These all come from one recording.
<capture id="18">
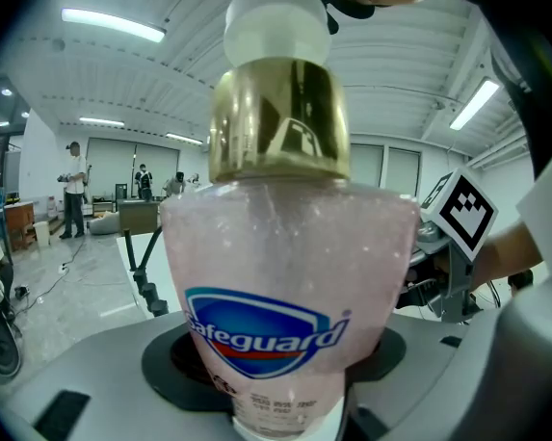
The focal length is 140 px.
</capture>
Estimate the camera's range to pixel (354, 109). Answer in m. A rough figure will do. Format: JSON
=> {"result_m": 2.2}
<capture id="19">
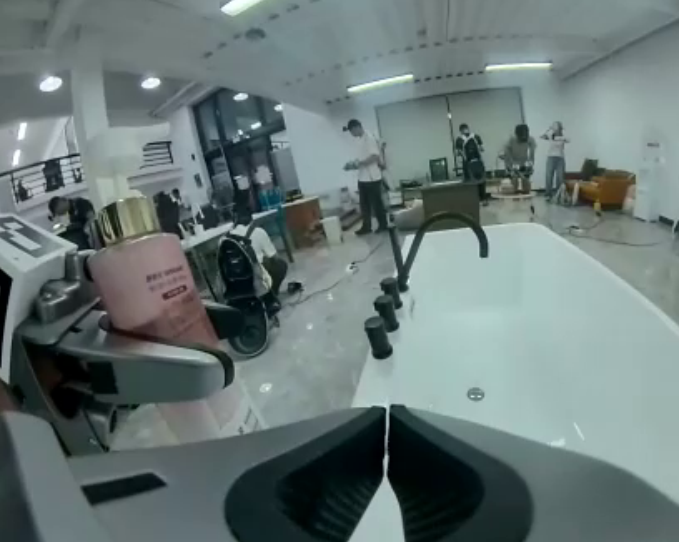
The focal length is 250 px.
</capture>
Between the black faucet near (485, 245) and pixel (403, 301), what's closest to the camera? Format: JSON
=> {"result": "black faucet near (485, 245)"}
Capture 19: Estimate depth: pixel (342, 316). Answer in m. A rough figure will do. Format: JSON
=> {"result_m": 1.9}
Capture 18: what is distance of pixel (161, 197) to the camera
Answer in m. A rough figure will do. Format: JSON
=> {"result_m": 4.8}
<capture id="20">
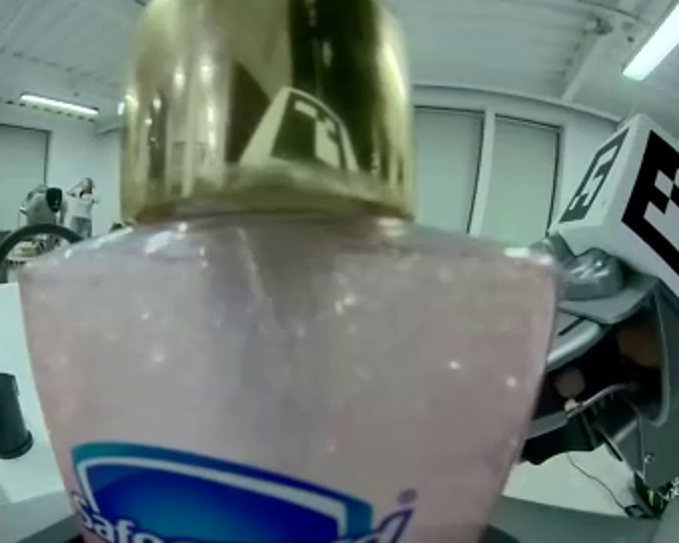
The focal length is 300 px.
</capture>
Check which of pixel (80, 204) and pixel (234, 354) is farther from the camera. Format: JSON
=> {"result": "pixel (80, 204)"}
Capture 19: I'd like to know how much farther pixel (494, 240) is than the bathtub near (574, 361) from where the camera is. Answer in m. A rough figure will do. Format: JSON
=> {"result_m": 0.5}
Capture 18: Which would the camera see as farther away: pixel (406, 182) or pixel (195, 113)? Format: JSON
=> {"result": "pixel (195, 113)"}
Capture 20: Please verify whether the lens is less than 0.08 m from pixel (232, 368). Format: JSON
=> {"result": true}
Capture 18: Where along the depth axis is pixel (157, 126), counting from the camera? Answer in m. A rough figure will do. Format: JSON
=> {"result_m": 3.3}
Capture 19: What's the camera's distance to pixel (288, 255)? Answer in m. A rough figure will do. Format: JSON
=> {"result_m": 3.8}
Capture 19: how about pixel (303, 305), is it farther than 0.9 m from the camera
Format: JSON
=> {"result": true}
